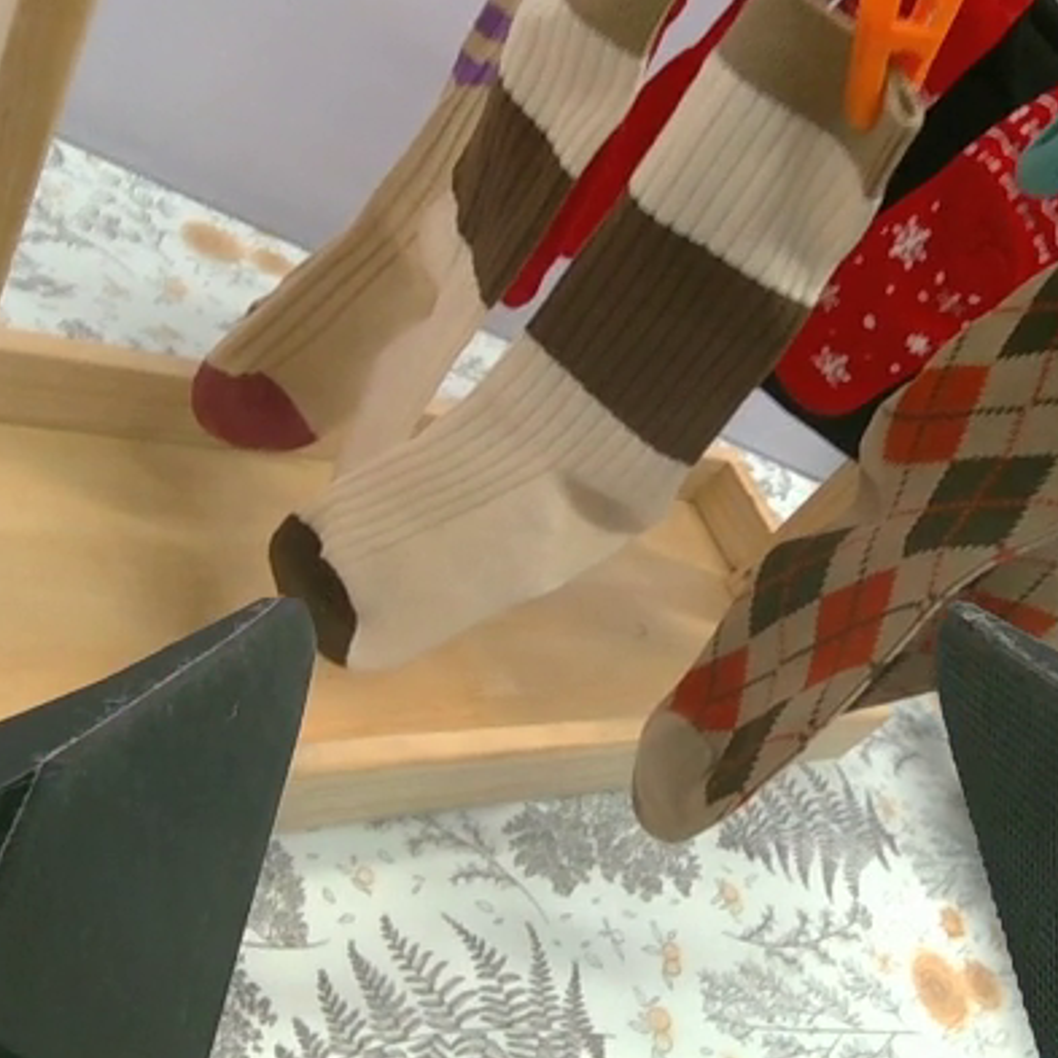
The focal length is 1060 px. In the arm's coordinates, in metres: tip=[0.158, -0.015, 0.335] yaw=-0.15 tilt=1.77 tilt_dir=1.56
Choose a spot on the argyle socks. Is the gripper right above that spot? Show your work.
Argyle socks: pixel (994, 450)
Where the gripper would land: below the picture
Offset right in the picture ≈ 0.145 m
Offset up in the picture ≈ 0.171 m
Picture right, in the arm's axes = (cos(yaw), sin(yaw)) = (cos(-0.15), sin(-0.15)) = (0.989, -0.149)
Picture up, in the arm's axes = (-sin(yaw), cos(yaw)) = (0.149, 0.989)
Move = offset right · picture right + offset up · picture up = 0.145 · (0.989, -0.149) + 0.171 · (0.149, 0.989) = (0.169, 0.148) m
Target = tip + move = (0.158, -0.015) + (0.169, 0.148) = (0.327, 0.133) m
Distance to move = √(0.169² + 0.148²) = 0.225 m
Lined up (within 0.02 m)? 0.225 ≥ 0.02, so no
